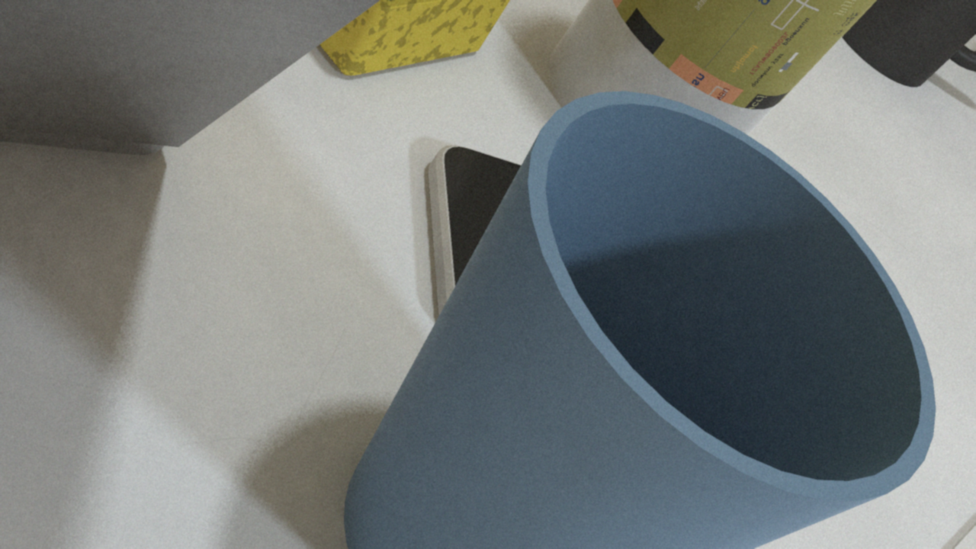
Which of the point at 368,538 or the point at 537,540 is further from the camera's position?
the point at 368,538

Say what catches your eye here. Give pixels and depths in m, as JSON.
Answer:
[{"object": "cup", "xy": [690, 316], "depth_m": 0.205}]

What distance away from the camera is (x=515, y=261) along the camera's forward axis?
0.472 feet

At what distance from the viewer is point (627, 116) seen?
0.175 metres

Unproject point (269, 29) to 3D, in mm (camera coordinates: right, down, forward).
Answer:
(-37, -41, 167)

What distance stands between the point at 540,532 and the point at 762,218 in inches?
2.98

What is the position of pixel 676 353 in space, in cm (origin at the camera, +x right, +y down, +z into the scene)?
(4.0, 1.7, 20.9)

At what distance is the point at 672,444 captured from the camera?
131 mm

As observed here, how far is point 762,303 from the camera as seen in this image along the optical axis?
0.195 meters

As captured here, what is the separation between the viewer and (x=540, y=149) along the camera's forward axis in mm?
151

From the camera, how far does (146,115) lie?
21.6 cm

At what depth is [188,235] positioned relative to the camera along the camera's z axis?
0.239 meters

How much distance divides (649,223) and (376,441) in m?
0.070

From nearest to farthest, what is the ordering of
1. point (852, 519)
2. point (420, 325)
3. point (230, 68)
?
point (230, 68) < point (420, 325) < point (852, 519)

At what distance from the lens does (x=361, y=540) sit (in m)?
0.203

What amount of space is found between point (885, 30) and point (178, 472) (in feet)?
1.434

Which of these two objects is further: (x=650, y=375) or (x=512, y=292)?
(x=650, y=375)

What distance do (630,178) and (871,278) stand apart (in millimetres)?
47
